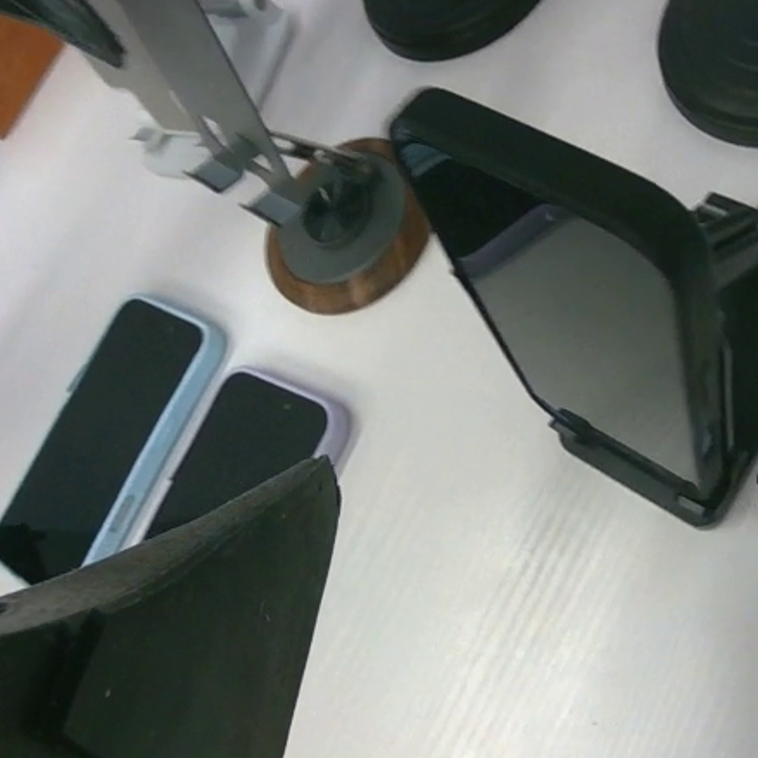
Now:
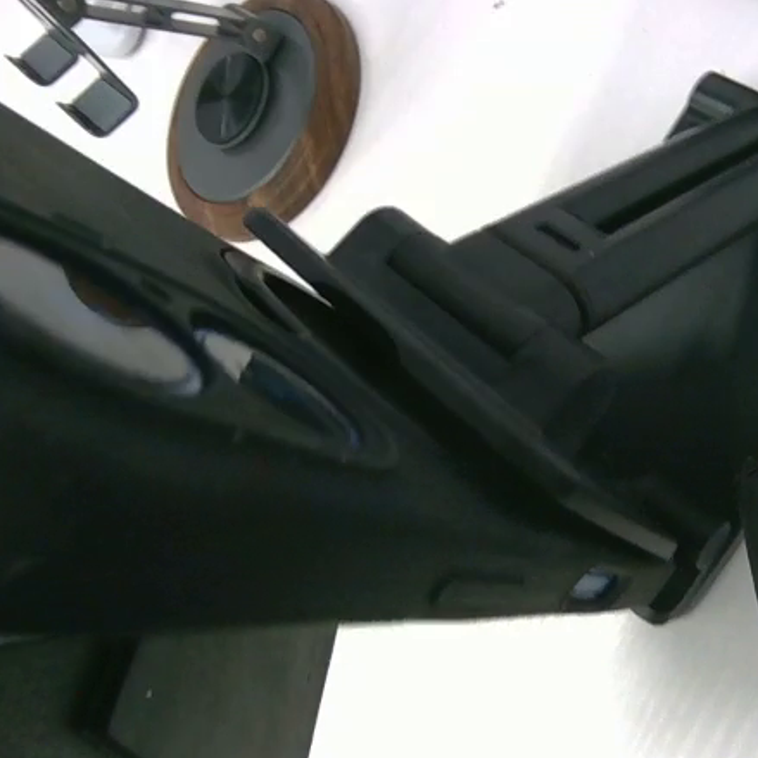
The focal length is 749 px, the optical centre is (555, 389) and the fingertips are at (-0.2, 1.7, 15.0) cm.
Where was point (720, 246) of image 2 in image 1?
[723, 288]
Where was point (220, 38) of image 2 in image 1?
[327, 167]
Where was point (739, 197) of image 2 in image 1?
[736, 262]
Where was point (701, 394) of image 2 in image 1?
[717, 386]
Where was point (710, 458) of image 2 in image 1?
[717, 431]
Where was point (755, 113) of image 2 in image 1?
[742, 214]
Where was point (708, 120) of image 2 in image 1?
[713, 218]
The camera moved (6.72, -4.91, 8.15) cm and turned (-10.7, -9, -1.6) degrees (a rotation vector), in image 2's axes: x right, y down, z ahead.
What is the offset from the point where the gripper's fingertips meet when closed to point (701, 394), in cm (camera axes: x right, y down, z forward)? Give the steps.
Same point in image 1: (717, 386)
Lens distortion: small
Without the rotation = (717, 386) rotated by (10.7, 9, 1.6) degrees = (852, 247)
Shift in x = 852 - 701 = 151 px
Pixels from centre = 852 - 555 = 297 px
Depth = (focal length * move right - pixels from centre * move ahead) / shift = (749 * 6.72 - 297 * 8.15) / 151 = (5033.28 - 2420.55) / 151 = 2612.73 / 151 = 17.3 cm
Right of the camera = (x - centre x) * depth / focal length = (701 - 555) * 17.3 / 749 = 3.4 cm
Down from the camera = (y - centre y) * depth / focal length = (394 - 389) * 17.3 / 749 = 0.1 cm
Offset = (right, down, depth) - fingertips = (3.4, 0.1, 17.3) - (-0.2, 1.7, 15.0) = (3.6, -1.6, 2.3) cm
Between the fingers? no
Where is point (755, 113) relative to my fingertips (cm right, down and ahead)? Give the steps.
Same point in image 1: (742, 214)
Lens distortion: small
Without the rotation = (742, 214) rotated by (10.7, 9, 1.6) degrees = (899, 50)
Shift in x = 899 - 755 = 144 px
Pixels from centre = 899 - 555 = 344 px
Depth = (focal length * move right - pixels from centre * move ahead) / shift = (749 * 6.72 - 344 * 8.15) / 144 = (5033.28 - 2803.6) / 144 = 2229.68 / 144 = 15.5 cm
Right of the camera = (x - centre x) * depth / focal length = (755 - 555) * 15.5 / 749 = 4.1 cm
Down from the camera = (y - centre y) * depth / focal length = (113 - 389) * 15.5 / 749 = -5.7 cm
Offset = (right, down, depth) - fingertips = (4.1, -5.7, 15.5) - (-0.2, 1.7, 15.0) = (4.3, -7.4, 0.5) cm
Between the fingers? no
